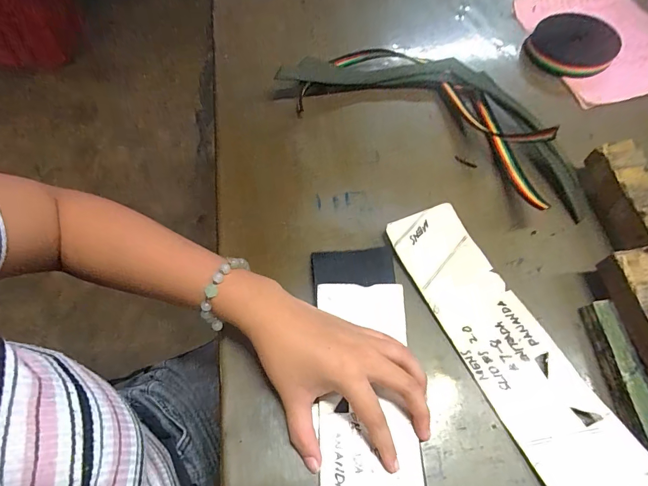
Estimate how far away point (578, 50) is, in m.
0.446
